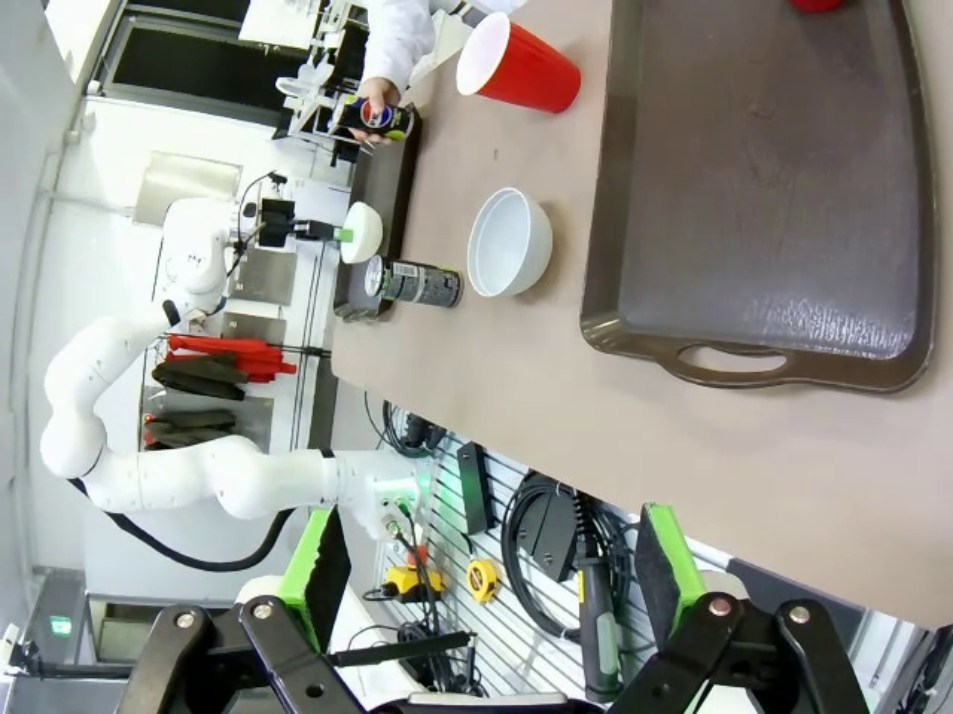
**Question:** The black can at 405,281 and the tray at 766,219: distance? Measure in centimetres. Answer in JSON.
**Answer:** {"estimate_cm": 42.8}

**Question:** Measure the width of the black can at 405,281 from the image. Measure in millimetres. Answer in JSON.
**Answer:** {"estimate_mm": 46}

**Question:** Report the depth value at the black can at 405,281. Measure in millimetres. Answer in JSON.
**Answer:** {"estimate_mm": 643}

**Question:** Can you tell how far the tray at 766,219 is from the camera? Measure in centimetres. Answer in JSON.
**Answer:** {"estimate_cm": 32.3}

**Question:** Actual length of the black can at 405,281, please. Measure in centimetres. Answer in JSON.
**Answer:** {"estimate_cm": 12.2}

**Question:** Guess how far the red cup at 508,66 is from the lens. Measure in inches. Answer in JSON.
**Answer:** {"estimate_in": 18.0}

